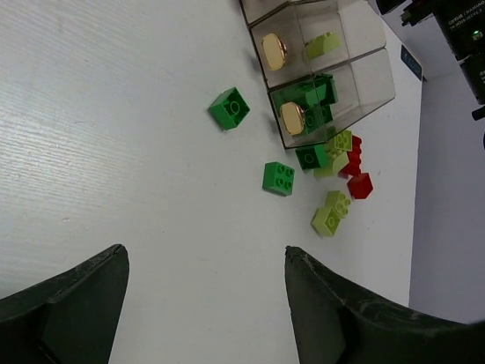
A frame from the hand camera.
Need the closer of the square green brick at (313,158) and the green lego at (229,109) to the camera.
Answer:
The green lego.
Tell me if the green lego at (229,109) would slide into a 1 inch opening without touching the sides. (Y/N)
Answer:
N.
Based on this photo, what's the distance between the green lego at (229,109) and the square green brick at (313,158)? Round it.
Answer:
6 inches.
